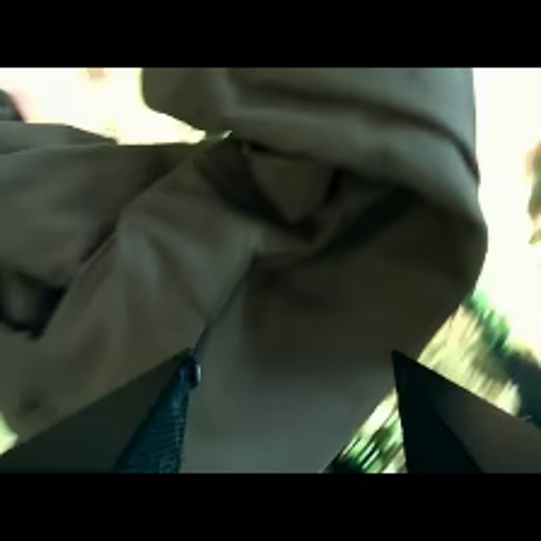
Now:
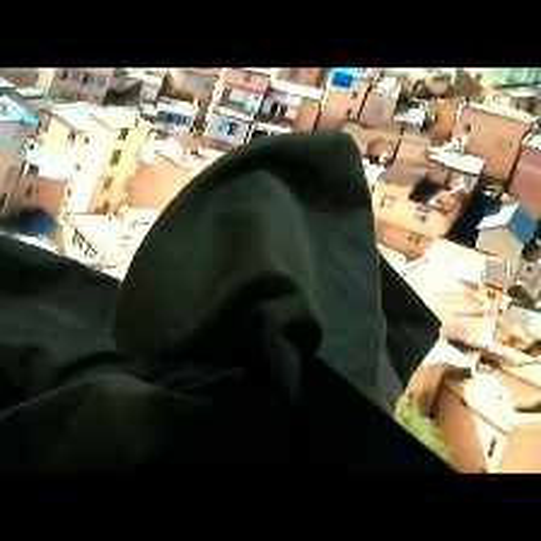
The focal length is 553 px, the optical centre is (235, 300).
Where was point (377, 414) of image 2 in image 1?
on the gripper
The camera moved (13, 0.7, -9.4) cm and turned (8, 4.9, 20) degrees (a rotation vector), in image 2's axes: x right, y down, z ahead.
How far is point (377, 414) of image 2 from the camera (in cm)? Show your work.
In image 1: it moves with the camera, so can't triangulate
Estimated depth ≈ 12.0 cm
